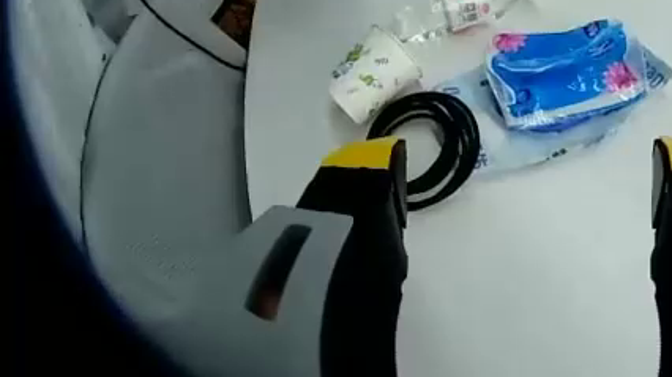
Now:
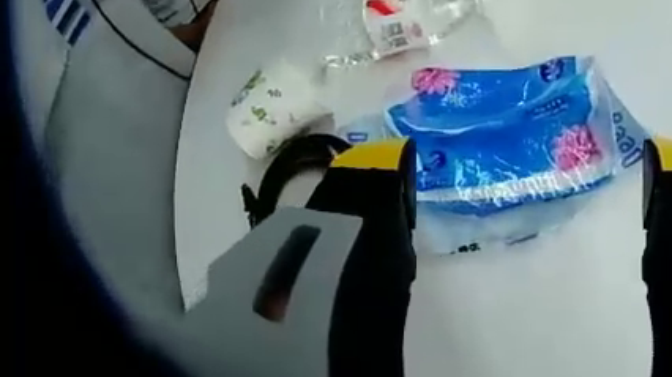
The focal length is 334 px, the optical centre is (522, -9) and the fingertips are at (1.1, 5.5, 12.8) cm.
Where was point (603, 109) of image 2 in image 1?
[635, 47]
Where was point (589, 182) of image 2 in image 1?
[631, 97]
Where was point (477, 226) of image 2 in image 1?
[559, 138]
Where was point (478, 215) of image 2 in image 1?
[558, 130]
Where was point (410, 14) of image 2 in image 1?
out of view
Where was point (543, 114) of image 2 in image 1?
[597, 52]
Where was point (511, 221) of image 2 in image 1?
[582, 131]
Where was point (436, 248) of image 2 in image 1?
[532, 158]
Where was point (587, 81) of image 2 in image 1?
[623, 29]
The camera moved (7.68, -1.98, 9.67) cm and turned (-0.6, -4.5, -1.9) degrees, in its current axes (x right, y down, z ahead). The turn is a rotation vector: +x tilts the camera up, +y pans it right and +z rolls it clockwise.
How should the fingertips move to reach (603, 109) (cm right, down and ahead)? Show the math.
In image 1: (635, 47)
Lens distortion: small
Without the rotation = (635, 47) rotated by (0.6, 4.5, 1.9) degrees = (663, 49)
Parallax in x = 663 - 603 = 60 px
Pixels from centre = 663 - 522 = 141 px
Depth = (focal length * move right - pixels from centre * move ahead) / parallax = (334 * 7.68 - 141 * 9.67) / 60 = (2565.12 - 1363.47) / 60 = 1201.65 / 60 = 20.0 cm
Right of the camera ~ 5.1 cm
Down from the camera ~ 7.5 cm
From the fingertips = (right, down, depth) - fingertips = (5.1, 7.5, 20.0) - (1.1, 5.5, 12.8) = (4.0, 2.0, 7.2) cm
Between the fingers? no
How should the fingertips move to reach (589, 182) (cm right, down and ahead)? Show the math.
In image 1: (631, 97)
Lens distortion: too large to triangulate
Depth by eye ~ 18.0 cm
Right of the camera ~ 4.1 cm
Down from the camera ~ 11.8 cm
From the fingertips = (right, down, depth) - fingertips = (4.1, 11.8, 18.0) - (1.1, 5.5, 12.8) = (3.0, 6.3, 5.2) cm
Between the fingers? no
